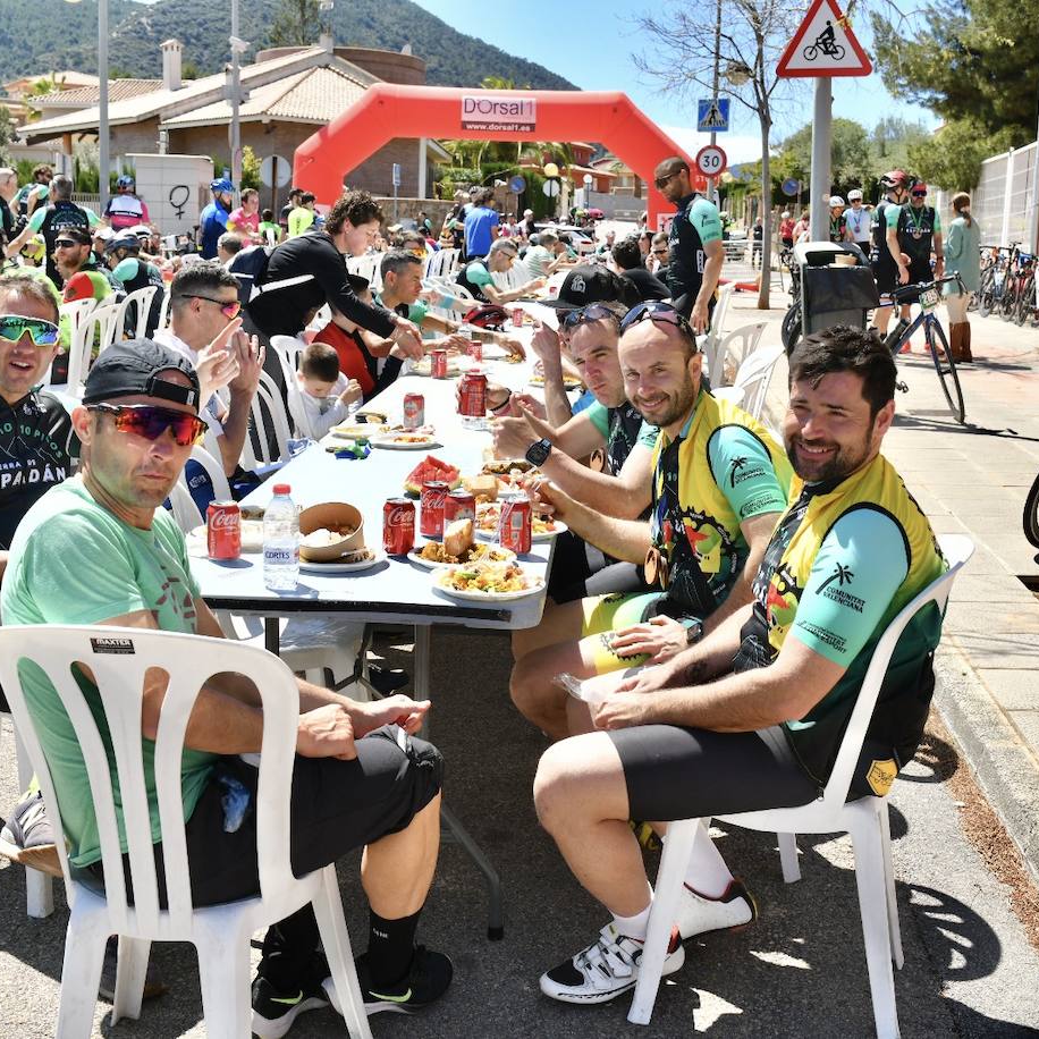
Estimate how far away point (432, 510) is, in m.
3.844
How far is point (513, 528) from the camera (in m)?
3.730
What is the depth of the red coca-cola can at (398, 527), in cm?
365.6
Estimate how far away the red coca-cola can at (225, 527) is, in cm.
350.2
